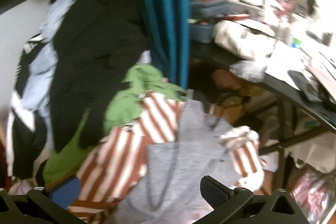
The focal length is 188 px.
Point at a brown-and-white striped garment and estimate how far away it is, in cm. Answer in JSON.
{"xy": [122, 156], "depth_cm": 40.1}
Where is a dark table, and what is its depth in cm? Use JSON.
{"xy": [285, 87], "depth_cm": 43.7}
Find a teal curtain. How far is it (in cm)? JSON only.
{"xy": [166, 10], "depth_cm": 45.9}
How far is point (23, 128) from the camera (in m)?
0.51
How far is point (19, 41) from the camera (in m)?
1.33
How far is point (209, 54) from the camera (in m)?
0.58
